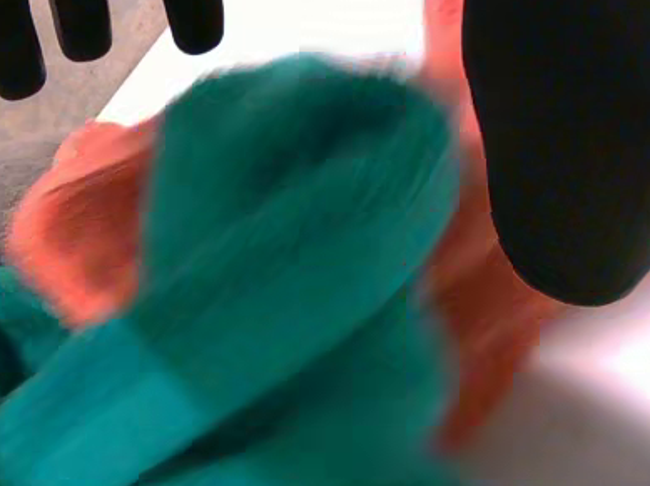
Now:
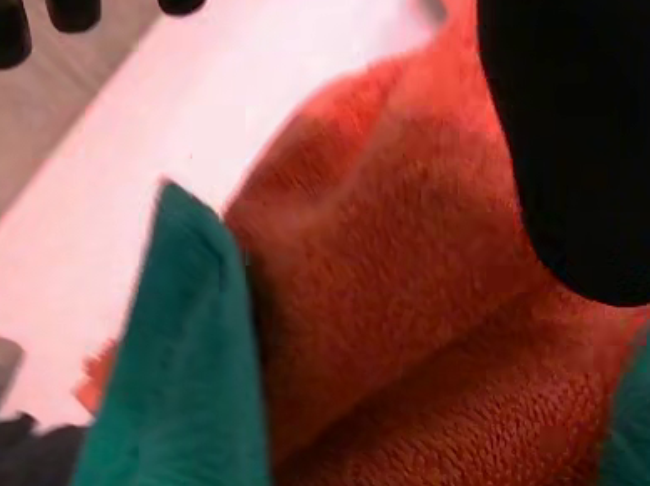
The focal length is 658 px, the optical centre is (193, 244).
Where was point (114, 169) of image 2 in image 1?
[245, 8]
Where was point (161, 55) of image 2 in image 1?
out of view
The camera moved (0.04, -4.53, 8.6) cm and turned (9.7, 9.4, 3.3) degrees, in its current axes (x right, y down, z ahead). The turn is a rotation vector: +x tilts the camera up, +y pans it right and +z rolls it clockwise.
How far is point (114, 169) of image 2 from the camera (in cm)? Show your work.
Same point in image 1: (245, 8)
Lens distortion: small
Without the rotation = (245, 8) rotated by (-9.7, -9.4, -3.3) degrees = (127, 128)
Parallax in y = 128 − 169 = -41 px
Pixels from centre = 128 − 244 = -116 px
Depth = (focal length × move down − pixels from centre × move ahead) / parallax = (658 × (-4.53) − (-116) × 8.6) / (-41) = (-2980.74 − (-997.6)) / (-41) = -1983.14 / (-41) = 48.4 cm
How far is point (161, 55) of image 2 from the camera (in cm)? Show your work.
Same point in image 1: out of view, so can't triangulate
Estimated depth ≈ 56.4 cm
